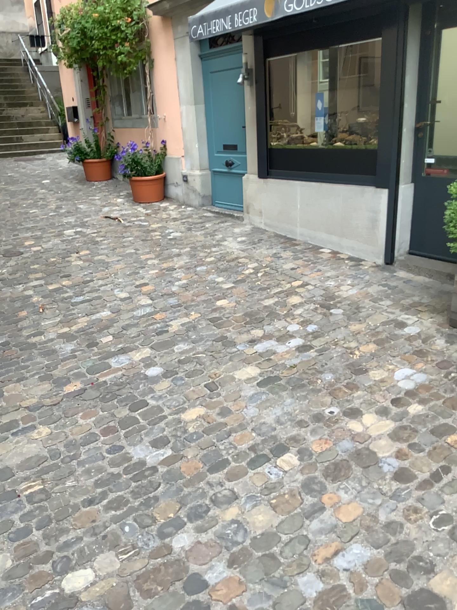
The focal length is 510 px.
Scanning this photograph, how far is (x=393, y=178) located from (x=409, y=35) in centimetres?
106

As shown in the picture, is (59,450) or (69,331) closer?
(59,450)

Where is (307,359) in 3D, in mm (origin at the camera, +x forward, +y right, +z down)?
(3006, 473, 366)

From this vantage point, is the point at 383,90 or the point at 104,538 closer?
the point at 104,538

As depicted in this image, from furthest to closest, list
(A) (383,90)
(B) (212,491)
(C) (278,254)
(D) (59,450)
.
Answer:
(C) (278,254), (A) (383,90), (D) (59,450), (B) (212,491)

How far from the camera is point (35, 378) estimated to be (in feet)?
9.71

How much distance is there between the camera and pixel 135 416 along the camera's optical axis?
8.45 feet

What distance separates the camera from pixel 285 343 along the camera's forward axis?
3201mm

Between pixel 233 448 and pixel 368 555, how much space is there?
757mm

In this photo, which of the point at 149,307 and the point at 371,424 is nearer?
the point at 371,424

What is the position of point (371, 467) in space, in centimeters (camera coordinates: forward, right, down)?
(216, 62, 72)

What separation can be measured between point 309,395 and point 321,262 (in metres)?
2.13

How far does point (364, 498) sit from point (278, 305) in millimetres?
1888

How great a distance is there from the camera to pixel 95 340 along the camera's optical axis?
336 centimetres

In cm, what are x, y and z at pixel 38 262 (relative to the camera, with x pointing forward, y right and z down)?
(484, -182, -35)

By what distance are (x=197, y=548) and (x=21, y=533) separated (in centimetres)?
68

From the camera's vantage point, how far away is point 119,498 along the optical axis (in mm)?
2066

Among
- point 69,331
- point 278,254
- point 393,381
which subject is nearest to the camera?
point 393,381

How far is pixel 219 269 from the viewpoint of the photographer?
4508 millimetres

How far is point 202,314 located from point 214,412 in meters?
1.16

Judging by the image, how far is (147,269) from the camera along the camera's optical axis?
4562 mm

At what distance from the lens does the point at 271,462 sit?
222 centimetres

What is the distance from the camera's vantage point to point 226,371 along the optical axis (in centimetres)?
293
